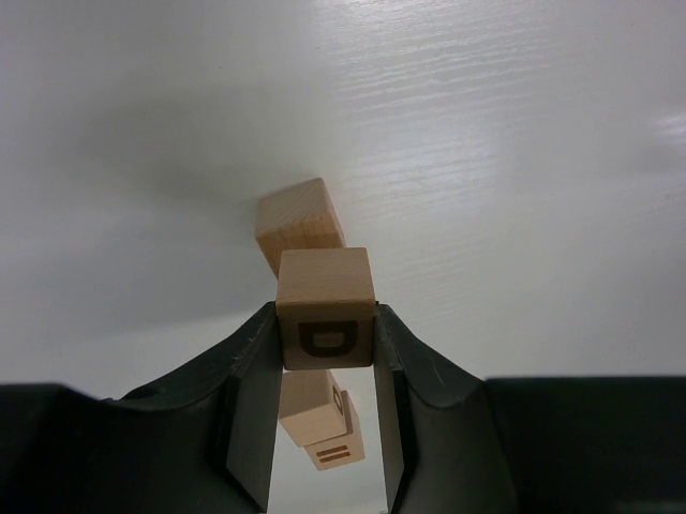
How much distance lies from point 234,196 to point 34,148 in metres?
0.07

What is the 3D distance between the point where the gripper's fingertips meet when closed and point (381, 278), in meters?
0.07

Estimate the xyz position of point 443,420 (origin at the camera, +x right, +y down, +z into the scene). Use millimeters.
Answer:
(10, 18, 45)

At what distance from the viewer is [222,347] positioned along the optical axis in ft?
0.33

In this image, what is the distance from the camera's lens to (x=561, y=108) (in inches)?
6.79

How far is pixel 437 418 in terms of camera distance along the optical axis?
0.153ft

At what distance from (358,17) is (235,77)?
4.8 centimetres

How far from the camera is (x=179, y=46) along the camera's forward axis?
141 mm

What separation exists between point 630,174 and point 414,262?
11.0 cm

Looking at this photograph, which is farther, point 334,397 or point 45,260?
point 334,397

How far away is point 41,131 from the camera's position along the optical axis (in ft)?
0.49

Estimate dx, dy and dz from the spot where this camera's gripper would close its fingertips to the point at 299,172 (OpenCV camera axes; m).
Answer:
(-0.013, -0.053, 0.023)

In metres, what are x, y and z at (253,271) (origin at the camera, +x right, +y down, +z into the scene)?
(-0.044, 0.007, 0.198)

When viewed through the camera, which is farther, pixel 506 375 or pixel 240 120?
pixel 506 375

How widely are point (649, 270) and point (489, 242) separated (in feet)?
0.35

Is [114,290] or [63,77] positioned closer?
[63,77]

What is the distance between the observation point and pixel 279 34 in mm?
143

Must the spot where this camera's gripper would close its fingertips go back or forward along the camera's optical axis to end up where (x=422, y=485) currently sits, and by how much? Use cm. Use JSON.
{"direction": "back", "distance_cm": 8.5}

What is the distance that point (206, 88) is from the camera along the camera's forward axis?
5.88 inches

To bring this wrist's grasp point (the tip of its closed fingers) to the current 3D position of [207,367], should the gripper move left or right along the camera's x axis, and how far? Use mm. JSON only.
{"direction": "left", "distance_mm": 22}

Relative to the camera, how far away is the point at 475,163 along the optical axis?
0.595 ft

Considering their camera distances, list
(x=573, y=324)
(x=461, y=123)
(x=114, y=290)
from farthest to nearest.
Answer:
(x=573, y=324)
(x=114, y=290)
(x=461, y=123)

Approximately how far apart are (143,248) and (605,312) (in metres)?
0.26

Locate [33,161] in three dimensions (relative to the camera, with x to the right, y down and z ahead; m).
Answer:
(-0.117, -0.036, 0.155)

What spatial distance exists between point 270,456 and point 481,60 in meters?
0.15

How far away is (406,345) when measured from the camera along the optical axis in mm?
99

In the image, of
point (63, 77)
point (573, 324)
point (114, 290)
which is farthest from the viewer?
point (573, 324)
